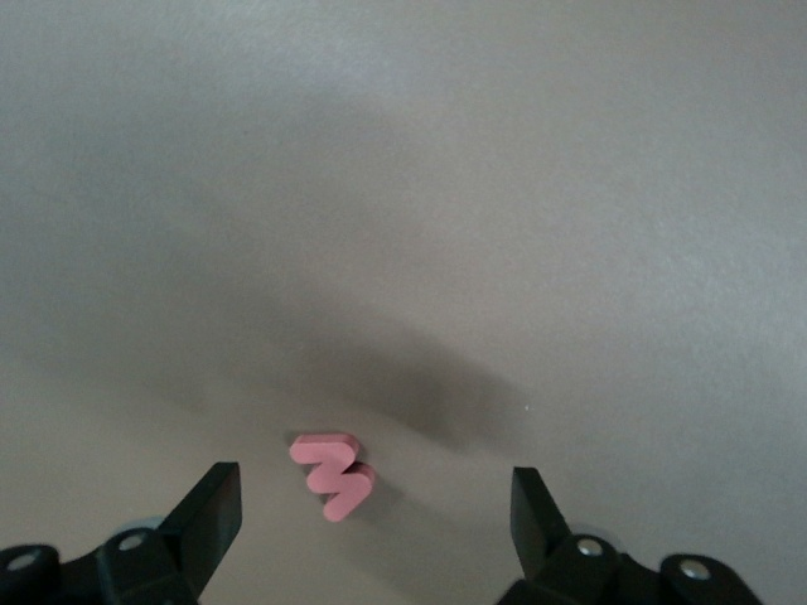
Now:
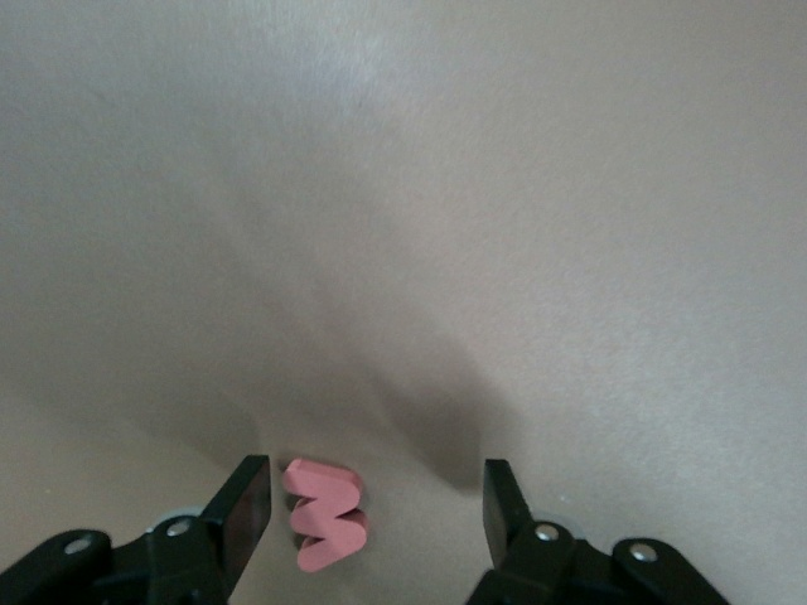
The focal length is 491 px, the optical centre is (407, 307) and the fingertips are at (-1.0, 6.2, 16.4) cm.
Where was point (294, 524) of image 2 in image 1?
[310, 485]
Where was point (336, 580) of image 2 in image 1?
[356, 521]
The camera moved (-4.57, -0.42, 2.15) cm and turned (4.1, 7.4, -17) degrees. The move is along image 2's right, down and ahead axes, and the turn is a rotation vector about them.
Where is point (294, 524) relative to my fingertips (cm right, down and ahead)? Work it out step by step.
Match in image 1: (310, 485)
Lens distortion: small
Without the rotation = (310, 485) rotated by (-4.1, -7.4, 17) degrees = (182, 485)
Parallax in x = 182 - 294 = -112 px
Pixels from centre = 182 - 407 = -225 px
Depth = (focal length · move right - pixels from centre · move ahead) / parallax = (491 · (-4.57) - (-225) · 2.15) / (-112) = (-2243.87 - (-483.75)) / (-112) = -1760.12 / (-112) = 15.7 cm
Right of the camera = (x - centre x) · depth / focal length = (294 - 407) · 15.7 / 491 = -3.6 cm
Down from the camera = (y - centre y) · depth / focal length = (524 - 307) · 15.7 / 491 = 6.9 cm
From the fingertips = (right, down, depth) - fingertips = (-3.6, 6.9, 15.7) - (-1.0, 6.2, 16.4) = (-2.6, 0.7, -0.7) cm
Between the fingers? maybe
